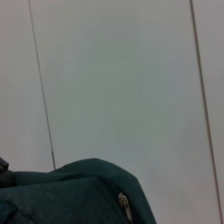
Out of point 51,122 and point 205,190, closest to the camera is point 205,190.
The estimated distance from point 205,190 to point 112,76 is 254 mm.
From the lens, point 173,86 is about 465 mm away.
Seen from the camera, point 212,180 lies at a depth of 447 mm.
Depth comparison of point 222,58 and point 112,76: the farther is point 112,76.
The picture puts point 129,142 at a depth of 524 mm.
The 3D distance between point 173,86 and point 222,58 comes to 84 mm.
